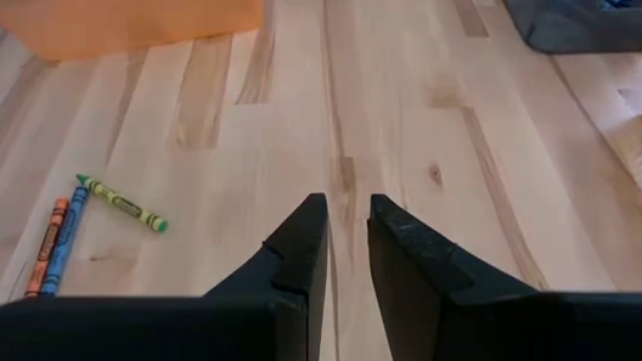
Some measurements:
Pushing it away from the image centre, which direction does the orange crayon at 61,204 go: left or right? left
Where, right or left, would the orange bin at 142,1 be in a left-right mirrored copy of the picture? right
